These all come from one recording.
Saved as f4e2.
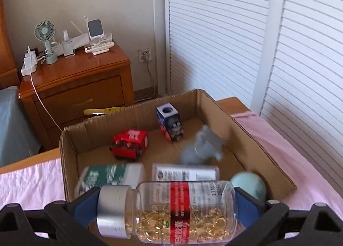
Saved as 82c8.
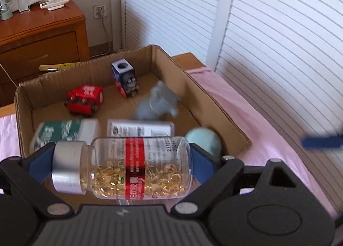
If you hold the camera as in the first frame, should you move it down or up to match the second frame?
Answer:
down
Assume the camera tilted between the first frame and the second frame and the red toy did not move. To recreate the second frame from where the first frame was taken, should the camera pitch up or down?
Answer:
down
